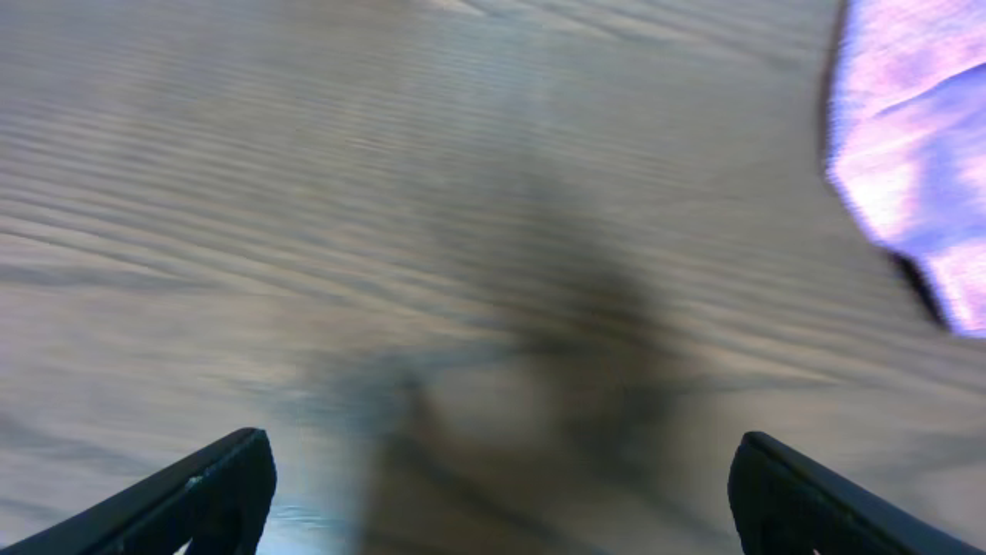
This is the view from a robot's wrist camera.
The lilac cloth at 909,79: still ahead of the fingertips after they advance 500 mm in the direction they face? No
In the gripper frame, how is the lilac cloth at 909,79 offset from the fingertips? Right 20.9 cm, up 5.2 cm and forward 19.9 cm
